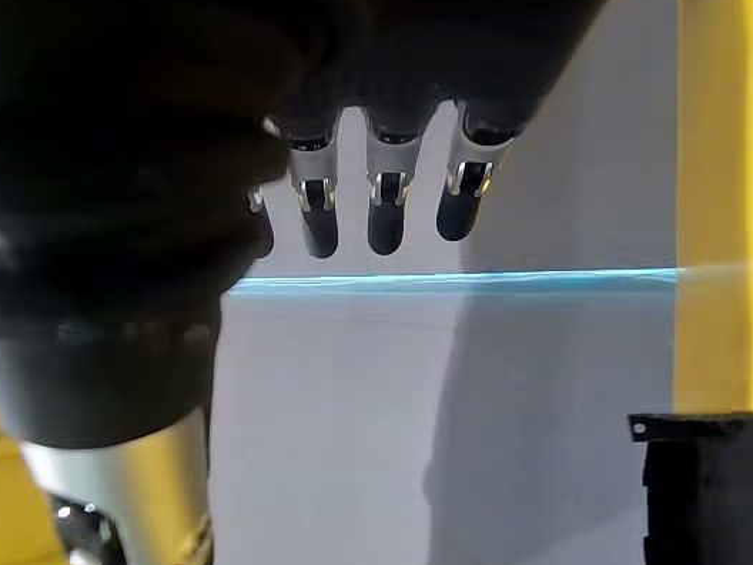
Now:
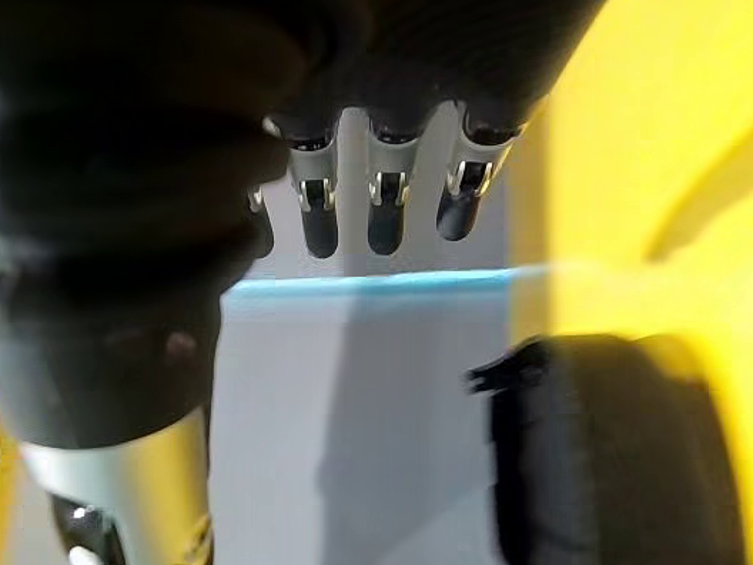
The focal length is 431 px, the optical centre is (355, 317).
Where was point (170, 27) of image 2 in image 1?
on the gripper
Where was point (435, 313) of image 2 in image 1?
[565, 311]
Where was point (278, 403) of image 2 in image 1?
[387, 400]
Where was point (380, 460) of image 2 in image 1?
[494, 470]
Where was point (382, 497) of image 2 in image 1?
[497, 511]
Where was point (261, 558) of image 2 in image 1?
[367, 554]
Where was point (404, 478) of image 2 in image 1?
[522, 494]
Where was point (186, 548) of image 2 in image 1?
on the gripper
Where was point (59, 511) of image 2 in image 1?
on the gripper
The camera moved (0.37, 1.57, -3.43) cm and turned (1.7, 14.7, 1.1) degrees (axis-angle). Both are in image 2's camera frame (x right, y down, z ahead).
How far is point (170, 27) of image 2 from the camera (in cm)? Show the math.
Match in image 1: it moves with the camera, so can't triangulate
Estimated depth ≈ 4.7 cm
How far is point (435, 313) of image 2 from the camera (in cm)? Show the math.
Match in image 1: (565, 311)
Lens distortion: small
Without the rotation = (565, 311) rotated by (-1.7, -14.7, -1.1) degrees = (441, 321)
Parallax in y = 321 - 313 = 8 px, too small to triangulate
Estimated depth ≈ 82.4 cm
